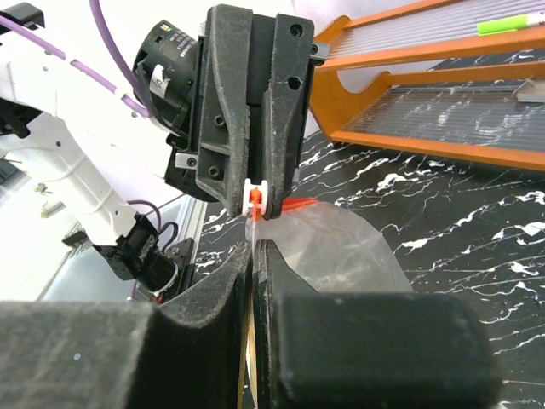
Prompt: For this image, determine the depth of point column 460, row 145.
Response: 16.6 inches.

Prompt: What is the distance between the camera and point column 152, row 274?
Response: 21.5 inches.

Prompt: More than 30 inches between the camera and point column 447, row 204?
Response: No.

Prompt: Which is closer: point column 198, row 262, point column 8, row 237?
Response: Point column 198, row 262.

